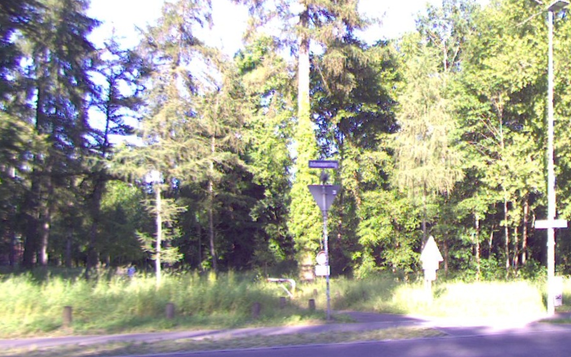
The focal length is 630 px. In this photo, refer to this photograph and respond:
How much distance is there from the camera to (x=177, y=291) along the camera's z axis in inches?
600

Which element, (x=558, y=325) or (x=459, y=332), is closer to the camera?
(x=459, y=332)

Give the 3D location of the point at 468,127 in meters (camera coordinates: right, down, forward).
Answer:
(8.86, -2.44, 30.26)

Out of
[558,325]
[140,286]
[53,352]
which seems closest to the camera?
[53,352]

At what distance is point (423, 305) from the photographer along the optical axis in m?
18.5

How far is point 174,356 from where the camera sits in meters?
8.85

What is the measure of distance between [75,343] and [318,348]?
3.83 meters

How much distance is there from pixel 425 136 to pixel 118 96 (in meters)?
14.7

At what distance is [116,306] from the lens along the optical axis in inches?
580

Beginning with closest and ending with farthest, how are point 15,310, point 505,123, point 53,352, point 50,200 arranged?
1. point 53,352
2. point 15,310
3. point 505,123
4. point 50,200

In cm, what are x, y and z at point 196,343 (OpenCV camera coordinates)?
(-139, 252, 1022)

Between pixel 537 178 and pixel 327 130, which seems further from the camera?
pixel 327 130

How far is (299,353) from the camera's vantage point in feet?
29.8

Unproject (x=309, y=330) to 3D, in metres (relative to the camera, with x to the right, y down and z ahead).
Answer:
(0.46, 2.76, 11.89)

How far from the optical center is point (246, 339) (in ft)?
35.2

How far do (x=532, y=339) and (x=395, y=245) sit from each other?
106ft

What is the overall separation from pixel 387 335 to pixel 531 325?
3.73 meters

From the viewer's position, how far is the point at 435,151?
22.9 m

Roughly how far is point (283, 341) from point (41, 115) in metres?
51.0

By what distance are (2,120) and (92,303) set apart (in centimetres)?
562

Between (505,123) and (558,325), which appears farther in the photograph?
(505,123)

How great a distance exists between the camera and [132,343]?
10125 mm

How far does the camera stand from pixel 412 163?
75.8ft
